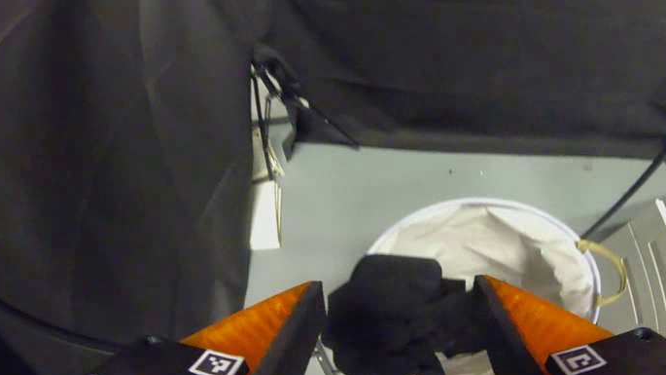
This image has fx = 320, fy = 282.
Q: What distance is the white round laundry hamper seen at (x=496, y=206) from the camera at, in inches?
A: 20.4 in.
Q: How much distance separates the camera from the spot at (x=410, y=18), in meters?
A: 0.707 m.
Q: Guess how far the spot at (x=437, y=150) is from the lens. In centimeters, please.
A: 106.5 cm.
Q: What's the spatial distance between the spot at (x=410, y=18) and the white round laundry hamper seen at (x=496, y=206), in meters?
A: 0.601 m.
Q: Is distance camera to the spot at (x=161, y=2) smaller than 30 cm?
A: No.
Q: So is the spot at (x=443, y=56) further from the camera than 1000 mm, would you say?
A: No.
